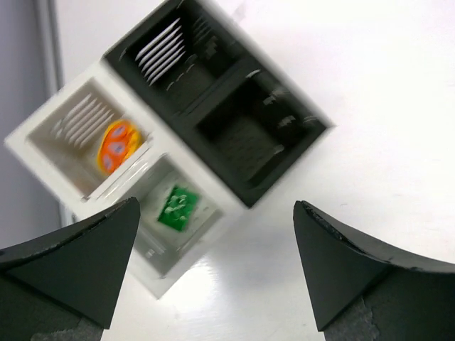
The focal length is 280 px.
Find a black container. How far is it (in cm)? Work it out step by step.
Pixel: (223, 102)
Edge pixels: (143, 21), (289, 166)
Size in the image = sqrt((289 - 143)^2 + (166 - 21)^2) = 206 px
True size: about 18.6 cm
Depth = focal length * true size / size in the image = 280 * 18.6 / 206 = 25.3 cm
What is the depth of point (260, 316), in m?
0.36
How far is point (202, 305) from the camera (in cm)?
35.9
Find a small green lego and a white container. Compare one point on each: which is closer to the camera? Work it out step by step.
Small green lego: pixel (180, 202), depth: about 32.6 cm
White container: pixel (55, 143), depth: about 27.3 cm
Compare the depths: 27.3 < 32.6
Answer: white container
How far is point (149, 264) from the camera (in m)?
0.23
